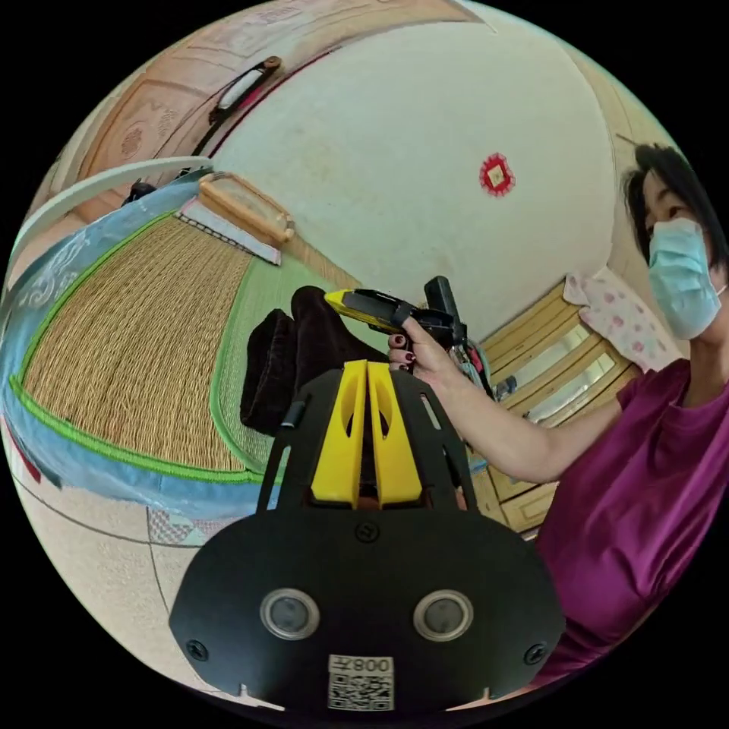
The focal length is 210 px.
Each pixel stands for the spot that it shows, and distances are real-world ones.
Query: Any idea how far the point at x=493, y=222 is from the point at x=461, y=290? A rough figure will do.
Result: around 0.7 m
Query: The point at x=493, y=342 is how far from the point at x=263, y=200? A rough figure will do.
Result: around 2.6 m
Query: Now determine: the point at x=502, y=300 or the point at x=431, y=257, which is farther from the camera?
Result: the point at x=502, y=300
Query: Tell me if the point at x=493, y=222 is beyond 0.6 m from the camera. (Y/N)
Result: Y
Query: Please report the distance between the lens and the point at x=461, y=290. A rough figure will do.
Result: around 1.7 m
